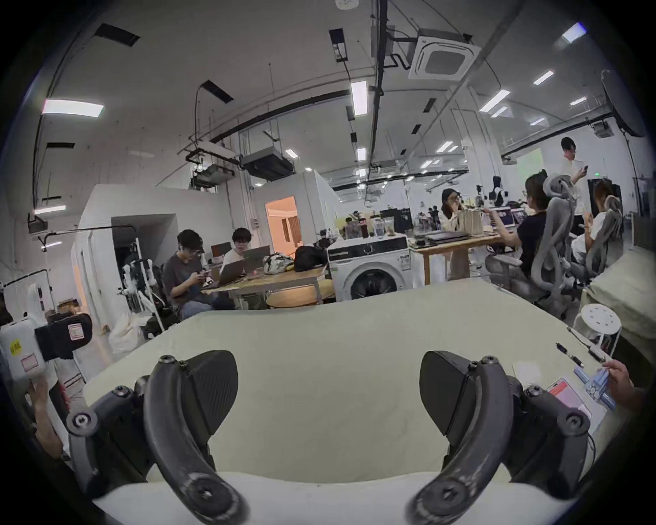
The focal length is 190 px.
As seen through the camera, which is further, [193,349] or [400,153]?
[400,153]

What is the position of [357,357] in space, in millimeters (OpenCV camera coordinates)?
(94, 305, 578)

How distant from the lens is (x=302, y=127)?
6.154 meters

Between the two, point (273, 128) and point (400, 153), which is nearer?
point (273, 128)

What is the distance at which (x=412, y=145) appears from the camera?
291.51 inches

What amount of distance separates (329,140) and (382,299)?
27.794 ft

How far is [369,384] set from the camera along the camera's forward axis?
44.0 centimetres

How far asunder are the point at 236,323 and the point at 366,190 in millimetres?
7876

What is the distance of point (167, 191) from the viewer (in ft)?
12.164

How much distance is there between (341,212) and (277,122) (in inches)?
177.81

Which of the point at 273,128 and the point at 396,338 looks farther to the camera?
the point at 273,128

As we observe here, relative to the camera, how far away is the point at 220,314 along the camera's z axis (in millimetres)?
1213

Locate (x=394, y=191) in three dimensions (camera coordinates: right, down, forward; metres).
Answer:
(2.856, -3.078, 7.707)

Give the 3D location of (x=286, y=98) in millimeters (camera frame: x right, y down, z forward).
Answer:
(-1127, -4473, 3999)

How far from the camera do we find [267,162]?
4883 millimetres

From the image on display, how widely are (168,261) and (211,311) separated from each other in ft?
2.417

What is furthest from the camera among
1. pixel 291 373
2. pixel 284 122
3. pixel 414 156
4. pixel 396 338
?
pixel 414 156

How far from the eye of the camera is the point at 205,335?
35.09 inches

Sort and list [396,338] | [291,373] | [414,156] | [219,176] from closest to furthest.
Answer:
[291,373] → [396,338] → [219,176] → [414,156]

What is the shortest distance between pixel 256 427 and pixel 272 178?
6809 millimetres

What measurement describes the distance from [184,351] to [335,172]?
8.683 metres

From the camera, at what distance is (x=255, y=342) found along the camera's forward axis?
78.0 cm

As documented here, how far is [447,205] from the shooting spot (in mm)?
1830
